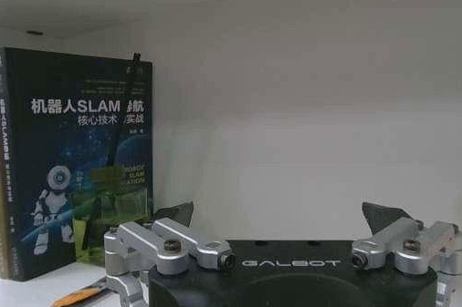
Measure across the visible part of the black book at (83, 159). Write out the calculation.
Physical size: about 18.6 cm
Edges: (2, 164), (151, 155)
Apparent size = sqrt((151 - 2)^2 + (164 - 155)^2) = 149 px
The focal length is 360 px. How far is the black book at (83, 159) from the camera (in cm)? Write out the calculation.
Distance from the camera = focal length * physical size / apparent size = 360 * 18.6 / 149 = 44.9 cm
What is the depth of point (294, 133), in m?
0.438
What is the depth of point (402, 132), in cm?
38.4
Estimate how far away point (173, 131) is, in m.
0.522
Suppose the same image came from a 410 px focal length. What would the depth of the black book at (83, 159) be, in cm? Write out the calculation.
Distance from the camera = focal length * physical size / apparent size = 410 * 18.6 / 149 = 51.2 cm
